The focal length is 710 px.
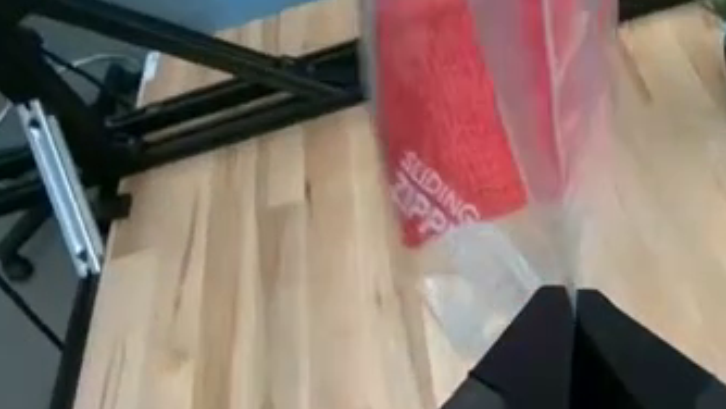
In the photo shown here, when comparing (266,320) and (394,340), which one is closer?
(394,340)

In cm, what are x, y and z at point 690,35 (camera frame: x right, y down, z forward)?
(29.1, -15.2, 58.5)

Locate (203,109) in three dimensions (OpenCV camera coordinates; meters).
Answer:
(-0.152, -0.094, 0.739)

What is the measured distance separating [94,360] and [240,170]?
0.650 ft

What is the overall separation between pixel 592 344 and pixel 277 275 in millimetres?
515

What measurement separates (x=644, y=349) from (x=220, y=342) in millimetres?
514

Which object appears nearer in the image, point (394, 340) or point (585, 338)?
point (585, 338)

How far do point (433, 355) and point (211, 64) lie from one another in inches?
12.94

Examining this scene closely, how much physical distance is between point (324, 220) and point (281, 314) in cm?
8.8

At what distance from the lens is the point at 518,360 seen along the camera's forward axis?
0.078m

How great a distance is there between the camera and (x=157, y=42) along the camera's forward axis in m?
0.629

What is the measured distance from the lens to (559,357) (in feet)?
0.254

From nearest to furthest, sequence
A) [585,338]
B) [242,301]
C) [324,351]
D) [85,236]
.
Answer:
[585,338]
[324,351]
[242,301]
[85,236]

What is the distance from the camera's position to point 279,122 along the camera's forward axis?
0.700m

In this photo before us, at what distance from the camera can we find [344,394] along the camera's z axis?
0.496m

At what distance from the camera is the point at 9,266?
1943mm

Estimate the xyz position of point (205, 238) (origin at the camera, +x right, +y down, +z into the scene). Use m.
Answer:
(-0.131, 0.029, 0.644)

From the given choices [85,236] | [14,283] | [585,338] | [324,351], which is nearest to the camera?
[585,338]

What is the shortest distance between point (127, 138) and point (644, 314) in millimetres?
518

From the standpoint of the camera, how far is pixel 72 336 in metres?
0.627

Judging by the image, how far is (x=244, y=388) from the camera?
531mm

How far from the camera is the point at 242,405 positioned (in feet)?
1.716
